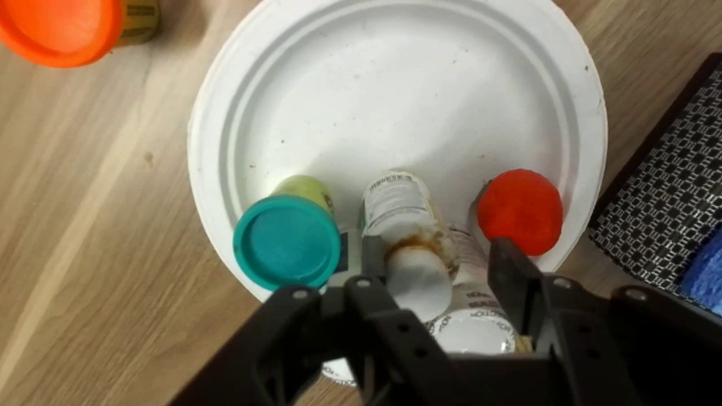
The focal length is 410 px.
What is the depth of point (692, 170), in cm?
19.1
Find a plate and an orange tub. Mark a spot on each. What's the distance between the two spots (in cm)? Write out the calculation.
Plate: pixel (417, 95), depth: about 21.9 cm
Orange tub: pixel (68, 29), depth: about 16.2 cm
Offset in the image plane: about 14.4 cm
Depth offset = 21.9 - 16.2 = 5.7 cm
Distance = sqrt(offset in the image plane^2 + depth offset^2) = sqrt(14.4^2 + 5.7^2) = 15.5 cm
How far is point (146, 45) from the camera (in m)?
0.21
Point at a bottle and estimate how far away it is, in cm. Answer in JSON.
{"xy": [397, 206], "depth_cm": 18.7}
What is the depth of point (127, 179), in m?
0.24
